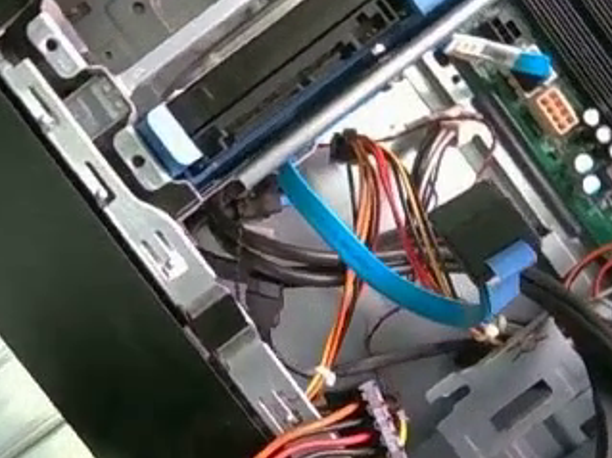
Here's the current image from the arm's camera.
Operator: Range to the disk at <309, 33>?
[A] 24 mm [B] 48 mm [C] 197 mm [D] 98 mm
Robot: [C] 197 mm
Operator: Give the depth of the black case wall at <14, 244> relative to the camera.
[A] 248 mm [B] 115 mm [C] 169 mm
Robot: [C] 169 mm
Operator: Please estimate how far the black case wall at <14, 244> lies from the disk at <309, 33>.
[A] 91 mm [B] 150 mm [C] 56 mm [D] 247 mm
Robot: [A] 91 mm
Operator: What distance separates pixel <453, 119> from pixel <511, 121>?
Robot: 31 mm
Operator: how far away is pixel <68, 403> from the camera in this shot
[A] 174 mm [B] 99 mm
Robot: [A] 174 mm
Operator: Is pixel <96, 244> in excess of 100 mm from the lens?
[A] Yes [B] No
Robot: [A] Yes
Operator: Give me the range from the camera to pixel <453, 119>.
[A] 340 mm [B] 240 mm
Robot: [A] 340 mm
